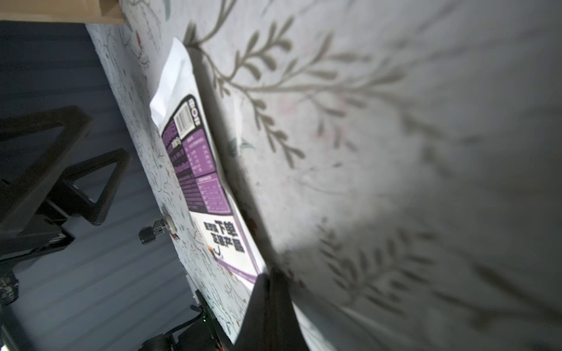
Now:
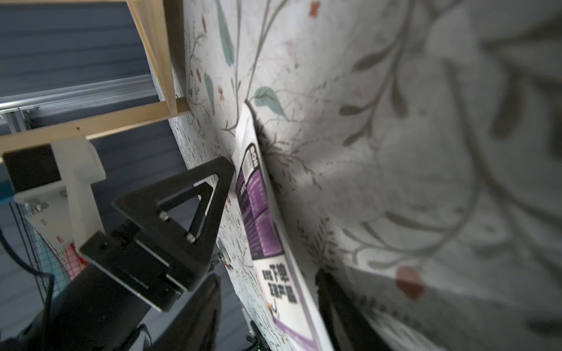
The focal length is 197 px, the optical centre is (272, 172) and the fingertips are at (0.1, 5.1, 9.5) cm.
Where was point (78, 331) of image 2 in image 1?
out of view
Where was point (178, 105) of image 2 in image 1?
[102, 3]
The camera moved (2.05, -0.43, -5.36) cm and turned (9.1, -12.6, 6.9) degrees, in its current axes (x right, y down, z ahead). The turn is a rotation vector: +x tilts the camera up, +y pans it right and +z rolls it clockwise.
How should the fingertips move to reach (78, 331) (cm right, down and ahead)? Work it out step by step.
Same point in image 1: out of view, so can't triangulate
Depth ≈ 13.2 cm
Right of the camera ≈ -13.0 cm
Down from the camera ≈ 10.0 cm
Offset = (right, down, depth) - fingertips = (-13.0, 10.0, 13.2) - (0.1, 5.1, 9.5) = (-13.1, 4.9, 3.7) cm
Between the fingers? no
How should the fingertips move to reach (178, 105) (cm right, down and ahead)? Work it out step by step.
Same point in image 1: (102, 3)
Lens distortion: small
Without the rotation = (102, 3) rotated by (-9.1, 12.6, -6.9) degrees = (165, 83)
Disparity in y = 83 - 105 = -22 px
Pixels from centre = 83 - 172 = -89 px
Depth = (focal length × move down - pixels from centre × move ahead) / disparity = (197 × (-0.43) - (-89) × (-5.36)) / (-22) = (-84.71 - 477.04) / (-22) = -561.75 / (-22) = 25.5 cm
Right of the camera ≈ -12.2 cm
Down from the camera ≈ -8.0 cm
Offset = (right, down, depth) - fingertips = (-12.2, -8.0, 25.5) - (0.1, 5.1, 9.5) = (-12.3, -13.1, 16.0) cm
Between the fingers? no
